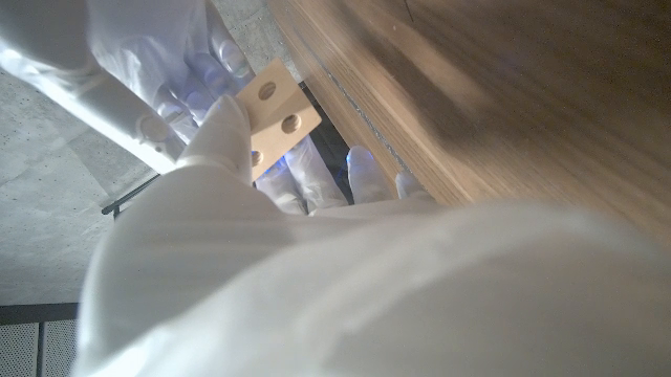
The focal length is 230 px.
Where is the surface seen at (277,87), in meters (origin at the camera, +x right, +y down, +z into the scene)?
(-0.030, -0.056, 0.132)

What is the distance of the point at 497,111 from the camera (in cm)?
13.3

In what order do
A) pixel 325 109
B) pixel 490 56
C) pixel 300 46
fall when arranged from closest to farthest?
1. pixel 490 56
2. pixel 300 46
3. pixel 325 109

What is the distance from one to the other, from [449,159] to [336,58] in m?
0.23

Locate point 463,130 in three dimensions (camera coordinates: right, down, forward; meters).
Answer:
(0.097, -0.043, 0.169)

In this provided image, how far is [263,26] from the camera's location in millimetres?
669

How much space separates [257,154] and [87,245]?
128.2cm

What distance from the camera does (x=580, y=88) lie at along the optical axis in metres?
0.09

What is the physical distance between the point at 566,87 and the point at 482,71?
42 mm

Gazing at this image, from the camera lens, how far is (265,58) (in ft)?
2.42

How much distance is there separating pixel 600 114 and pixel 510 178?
6.5cm

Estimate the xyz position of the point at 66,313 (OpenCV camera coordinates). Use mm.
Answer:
(-1305, 542, 1155)

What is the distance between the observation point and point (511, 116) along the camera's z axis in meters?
0.13

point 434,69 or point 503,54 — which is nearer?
point 503,54

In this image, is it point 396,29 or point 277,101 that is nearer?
point 277,101

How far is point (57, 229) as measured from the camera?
0.85 metres

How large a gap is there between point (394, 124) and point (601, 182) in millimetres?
195

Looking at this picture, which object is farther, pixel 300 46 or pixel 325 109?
pixel 325 109

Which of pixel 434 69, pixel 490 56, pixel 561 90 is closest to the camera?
pixel 561 90

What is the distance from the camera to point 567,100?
9.7cm

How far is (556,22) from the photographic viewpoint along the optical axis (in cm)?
8.8

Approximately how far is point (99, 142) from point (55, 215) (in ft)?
1.13

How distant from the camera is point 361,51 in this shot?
25.6cm
